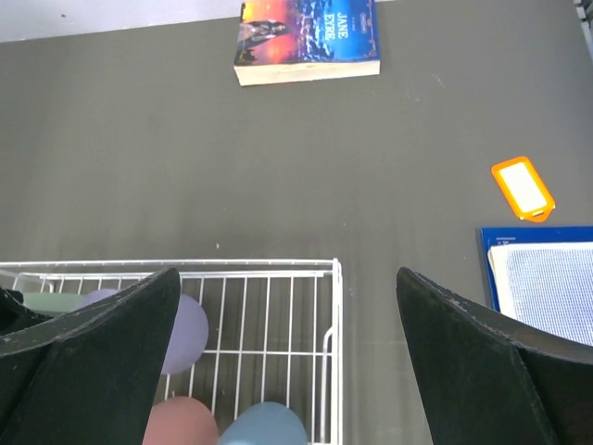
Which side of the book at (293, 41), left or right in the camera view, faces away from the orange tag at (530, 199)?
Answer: Left.
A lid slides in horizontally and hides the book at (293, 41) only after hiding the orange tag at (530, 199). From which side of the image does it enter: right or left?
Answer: Right.
